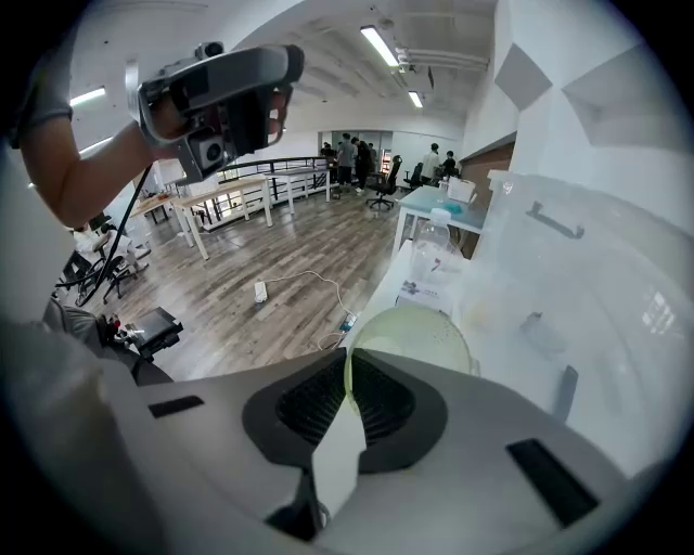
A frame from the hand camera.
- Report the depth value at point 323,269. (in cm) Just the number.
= 170.3
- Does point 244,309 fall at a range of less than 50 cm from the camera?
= no
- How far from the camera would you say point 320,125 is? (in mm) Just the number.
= 4425
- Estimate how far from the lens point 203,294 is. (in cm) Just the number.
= 129.6
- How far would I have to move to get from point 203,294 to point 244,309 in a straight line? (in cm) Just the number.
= 57.0
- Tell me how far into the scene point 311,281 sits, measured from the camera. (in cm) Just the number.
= 154.9
